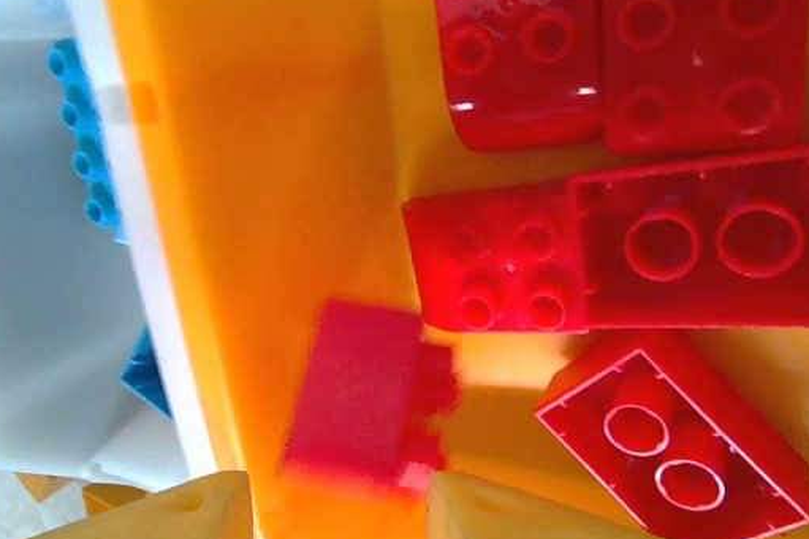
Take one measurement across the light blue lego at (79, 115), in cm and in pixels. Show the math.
Physical size ≈ 6.1 cm
Opposite edges: (60, 40), (108, 229)
Apparent size = √((108 - 60)² + (229 - 40)²) = 195 px
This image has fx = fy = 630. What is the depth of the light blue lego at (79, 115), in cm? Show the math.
Distance from the camera = focal length × physical size / apparent size = 630 × 6.1 / 195 = 19.7 cm
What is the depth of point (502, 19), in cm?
12.3
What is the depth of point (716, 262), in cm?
11.8
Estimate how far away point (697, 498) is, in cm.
13.5
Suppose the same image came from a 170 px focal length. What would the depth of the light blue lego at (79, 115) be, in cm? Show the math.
Distance from the camera = focal length × physical size / apparent size = 170 × 6.1 / 195 = 5.3 cm
